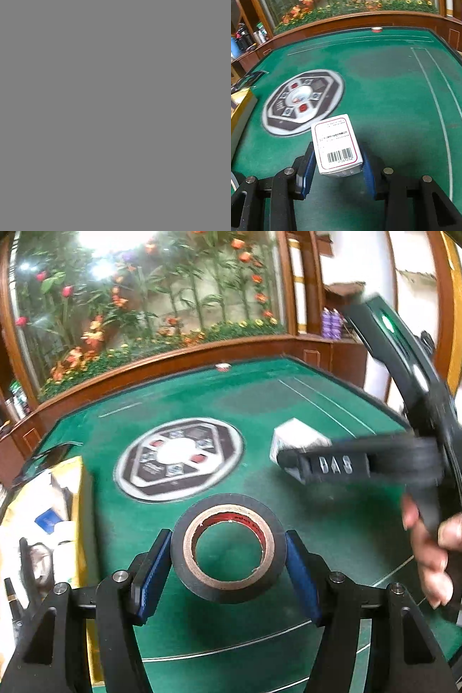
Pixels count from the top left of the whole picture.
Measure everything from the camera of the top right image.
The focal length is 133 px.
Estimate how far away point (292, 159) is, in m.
0.176
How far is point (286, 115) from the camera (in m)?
0.241
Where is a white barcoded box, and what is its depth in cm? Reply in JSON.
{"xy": [337, 144], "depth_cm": 10.1}
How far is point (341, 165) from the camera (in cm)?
9.2
